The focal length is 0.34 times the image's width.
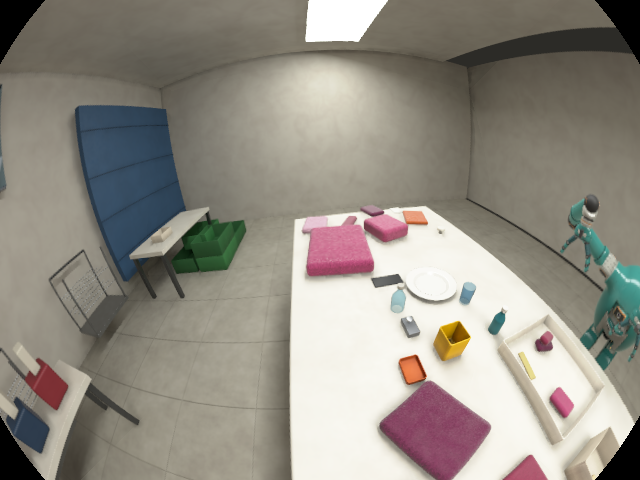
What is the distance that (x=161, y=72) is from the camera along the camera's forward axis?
7.228 feet

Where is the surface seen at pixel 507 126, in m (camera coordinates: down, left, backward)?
(-2.143, -3.540, -2.678)

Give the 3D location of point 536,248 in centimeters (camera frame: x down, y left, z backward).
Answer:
(13.4, -340.7, -226.3)

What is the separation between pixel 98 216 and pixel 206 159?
240.4cm

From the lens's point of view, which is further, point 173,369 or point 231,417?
point 173,369

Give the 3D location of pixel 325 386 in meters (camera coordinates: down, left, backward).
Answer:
(0.459, -0.017, -0.584)

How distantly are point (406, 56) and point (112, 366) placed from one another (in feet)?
20.804

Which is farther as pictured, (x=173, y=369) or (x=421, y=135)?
(x=421, y=135)

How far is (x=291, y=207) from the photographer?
4.260m

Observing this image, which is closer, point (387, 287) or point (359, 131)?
point (387, 287)

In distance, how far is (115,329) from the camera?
1.631 meters

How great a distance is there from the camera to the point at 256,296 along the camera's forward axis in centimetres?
218.5

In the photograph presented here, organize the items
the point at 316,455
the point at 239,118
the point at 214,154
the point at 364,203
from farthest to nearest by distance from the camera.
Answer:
the point at 364,203 > the point at 214,154 > the point at 239,118 > the point at 316,455

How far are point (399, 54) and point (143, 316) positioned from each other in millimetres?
5842

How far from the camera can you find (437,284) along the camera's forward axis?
3.088ft

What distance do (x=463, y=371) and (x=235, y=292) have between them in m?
2.237

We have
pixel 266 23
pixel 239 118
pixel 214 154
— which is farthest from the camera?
pixel 214 154

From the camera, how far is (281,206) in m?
4.233

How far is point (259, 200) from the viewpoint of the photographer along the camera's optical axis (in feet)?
13.569

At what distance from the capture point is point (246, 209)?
13.749ft

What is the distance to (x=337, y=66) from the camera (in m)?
3.096

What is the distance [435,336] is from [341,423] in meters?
0.462

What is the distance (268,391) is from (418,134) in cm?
466.2
